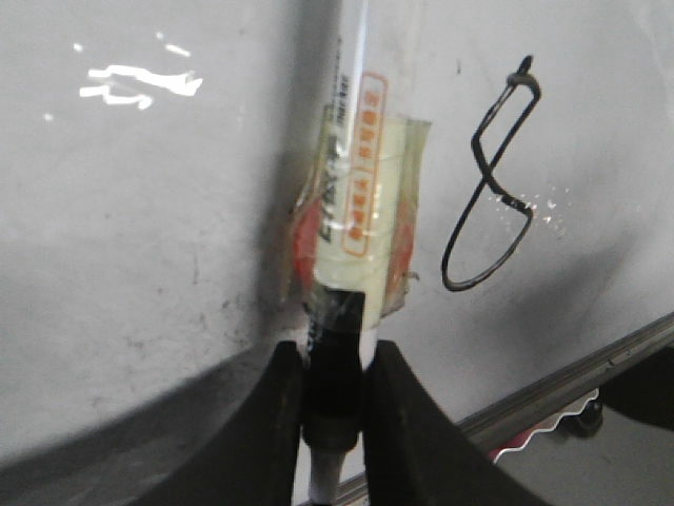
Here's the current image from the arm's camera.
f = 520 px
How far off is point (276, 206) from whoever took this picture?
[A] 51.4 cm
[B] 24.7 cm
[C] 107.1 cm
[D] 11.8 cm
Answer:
[D]
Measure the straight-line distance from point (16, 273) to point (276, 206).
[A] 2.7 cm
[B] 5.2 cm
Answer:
[B]
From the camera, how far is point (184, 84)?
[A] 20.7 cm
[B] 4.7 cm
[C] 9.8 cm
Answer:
[C]
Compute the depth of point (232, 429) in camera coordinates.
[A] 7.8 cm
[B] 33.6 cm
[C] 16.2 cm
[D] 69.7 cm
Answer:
[A]
